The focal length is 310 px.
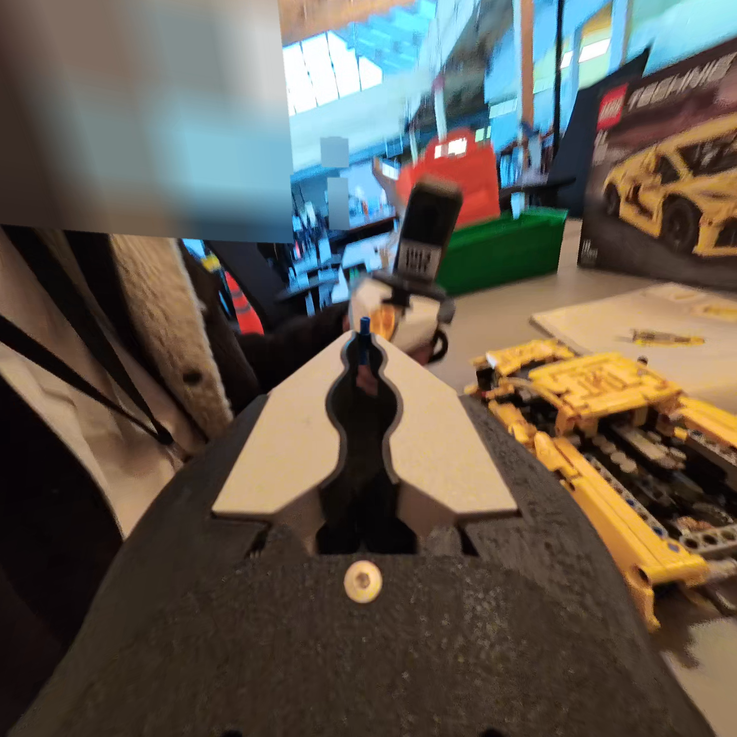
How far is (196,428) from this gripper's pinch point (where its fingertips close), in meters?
0.24

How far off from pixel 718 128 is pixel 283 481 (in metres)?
0.60

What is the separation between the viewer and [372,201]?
166.27 inches

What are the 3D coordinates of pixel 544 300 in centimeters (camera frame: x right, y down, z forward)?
(29.1, -11.2, 51.0)

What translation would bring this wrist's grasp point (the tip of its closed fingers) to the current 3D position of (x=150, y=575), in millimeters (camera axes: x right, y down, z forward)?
(-37, 51, -98)

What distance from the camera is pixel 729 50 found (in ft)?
1.10

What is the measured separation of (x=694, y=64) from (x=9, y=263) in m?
0.70

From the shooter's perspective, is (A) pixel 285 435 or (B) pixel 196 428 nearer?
(A) pixel 285 435

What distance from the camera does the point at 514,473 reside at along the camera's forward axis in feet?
0.23

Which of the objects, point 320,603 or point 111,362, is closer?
point 320,603

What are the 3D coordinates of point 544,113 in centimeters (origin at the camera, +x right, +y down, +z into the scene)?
(262.3, -380.4, 461.9)

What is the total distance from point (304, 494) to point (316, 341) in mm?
316

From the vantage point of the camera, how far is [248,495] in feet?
0.22

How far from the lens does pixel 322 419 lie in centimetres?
8.7

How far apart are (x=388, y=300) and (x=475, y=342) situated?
0.824 feet

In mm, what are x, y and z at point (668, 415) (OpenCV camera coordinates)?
(191, 30, 197)

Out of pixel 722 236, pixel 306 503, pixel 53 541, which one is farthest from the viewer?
pixel 722 236

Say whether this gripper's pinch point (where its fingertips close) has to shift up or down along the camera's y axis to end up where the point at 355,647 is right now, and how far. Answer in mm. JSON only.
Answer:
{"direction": "down", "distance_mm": 54}

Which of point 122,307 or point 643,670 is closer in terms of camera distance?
point 643,670

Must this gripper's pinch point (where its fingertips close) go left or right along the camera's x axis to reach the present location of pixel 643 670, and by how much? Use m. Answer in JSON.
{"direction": "right", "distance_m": 0.040}

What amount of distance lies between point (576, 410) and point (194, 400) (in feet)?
0.98

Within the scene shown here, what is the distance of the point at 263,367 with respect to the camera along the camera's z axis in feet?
1.31

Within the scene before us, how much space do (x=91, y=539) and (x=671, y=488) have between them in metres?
0.34

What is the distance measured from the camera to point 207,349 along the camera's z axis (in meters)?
0.28

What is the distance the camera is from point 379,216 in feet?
10.04

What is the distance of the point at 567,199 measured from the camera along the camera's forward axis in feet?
3.93

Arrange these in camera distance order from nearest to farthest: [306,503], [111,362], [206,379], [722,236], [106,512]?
[306,503] < [106,512] < [111,362] < [206,379] < [722,236]
